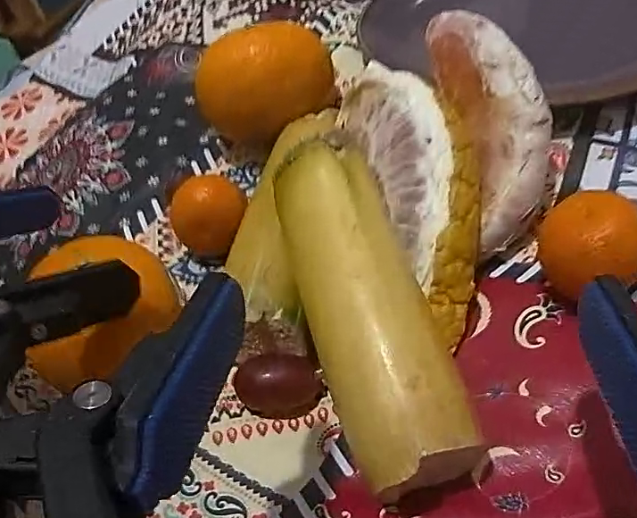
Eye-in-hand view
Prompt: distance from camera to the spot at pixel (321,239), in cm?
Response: 16.0 cm

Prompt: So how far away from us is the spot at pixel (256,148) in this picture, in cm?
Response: 26.2 cm

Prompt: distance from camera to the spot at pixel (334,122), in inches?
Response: 9.1 in

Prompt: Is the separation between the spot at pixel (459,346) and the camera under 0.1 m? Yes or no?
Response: no

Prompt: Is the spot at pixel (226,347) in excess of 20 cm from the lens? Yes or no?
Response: no

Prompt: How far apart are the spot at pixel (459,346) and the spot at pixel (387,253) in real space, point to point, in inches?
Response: 1.7 in

